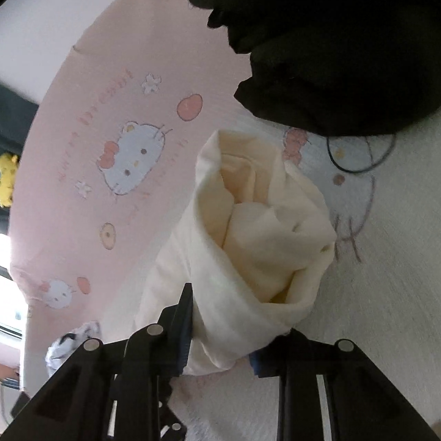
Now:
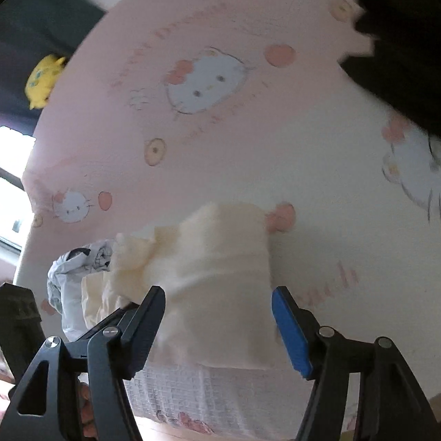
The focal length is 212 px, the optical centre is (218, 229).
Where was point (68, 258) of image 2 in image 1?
[60, 344]
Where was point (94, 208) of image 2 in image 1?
[77, 293]
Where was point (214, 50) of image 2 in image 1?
[133, 122]
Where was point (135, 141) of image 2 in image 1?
[91, 228]
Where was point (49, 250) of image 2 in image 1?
[46, 337]
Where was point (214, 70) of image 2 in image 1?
[136, 144]
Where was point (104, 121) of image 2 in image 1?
[61, 214]
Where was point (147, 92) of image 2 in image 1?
[88, 180]
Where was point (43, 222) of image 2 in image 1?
[36, 312]
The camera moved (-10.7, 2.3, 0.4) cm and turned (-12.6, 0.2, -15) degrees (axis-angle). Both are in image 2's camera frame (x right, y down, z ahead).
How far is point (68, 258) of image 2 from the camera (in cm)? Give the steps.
Same point in image 1: (60, 344)
Lens distortion: too large to triangulate
Depth by eye: about 38.3 cm
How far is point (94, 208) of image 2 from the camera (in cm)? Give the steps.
Same point in image 1: (77, 293)
Lens distortion: too large to triangulate
Depth by eye: about 56.9 cm
